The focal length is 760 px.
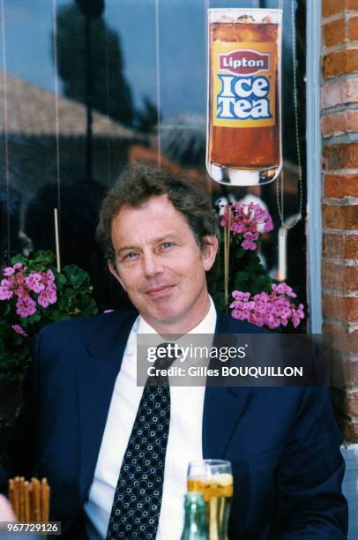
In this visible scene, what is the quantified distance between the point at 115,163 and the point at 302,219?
2.33 feet

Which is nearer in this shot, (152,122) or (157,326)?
(157,326)

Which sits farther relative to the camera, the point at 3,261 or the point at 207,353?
the point at 3,261

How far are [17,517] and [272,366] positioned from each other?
2.66ft

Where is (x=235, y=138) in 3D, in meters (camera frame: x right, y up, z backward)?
(0.21, 0.47, -2.72)

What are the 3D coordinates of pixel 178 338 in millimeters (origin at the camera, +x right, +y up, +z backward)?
(-1, -169, -1865)

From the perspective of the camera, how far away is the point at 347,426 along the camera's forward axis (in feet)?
8.04

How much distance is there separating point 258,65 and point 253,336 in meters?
1.17

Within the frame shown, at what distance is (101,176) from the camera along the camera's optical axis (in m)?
2.75

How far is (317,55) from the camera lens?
2574 mm

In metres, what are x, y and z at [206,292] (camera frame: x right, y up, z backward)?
(0.07, -0.06, -1.94)

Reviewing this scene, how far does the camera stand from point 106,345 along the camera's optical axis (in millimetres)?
1928

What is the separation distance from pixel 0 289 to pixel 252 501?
1150 mm

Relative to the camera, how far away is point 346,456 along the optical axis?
7.93 feet

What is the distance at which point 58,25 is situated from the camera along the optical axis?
8.75 feet

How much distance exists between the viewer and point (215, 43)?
2.70 m

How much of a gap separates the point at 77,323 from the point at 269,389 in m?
0.57

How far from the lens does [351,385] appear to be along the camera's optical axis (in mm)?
2422

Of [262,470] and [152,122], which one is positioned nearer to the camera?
[262,470]

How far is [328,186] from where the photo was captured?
8.30ft

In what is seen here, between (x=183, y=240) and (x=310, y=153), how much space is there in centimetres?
101
